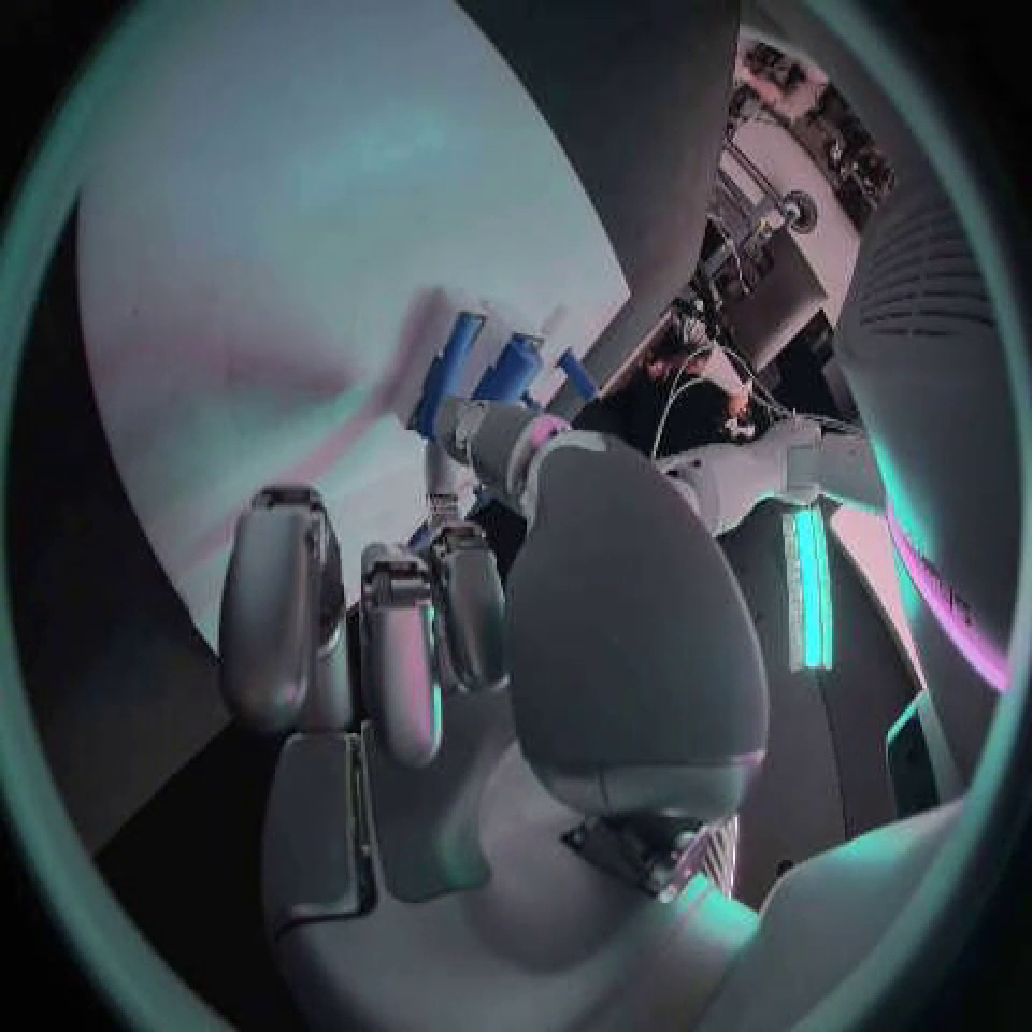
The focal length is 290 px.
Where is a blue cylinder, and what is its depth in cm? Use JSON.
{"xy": [517, 364], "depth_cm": 13.9}
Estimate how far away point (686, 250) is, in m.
0.314
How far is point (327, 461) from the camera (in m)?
0.119
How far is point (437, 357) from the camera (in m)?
0.113
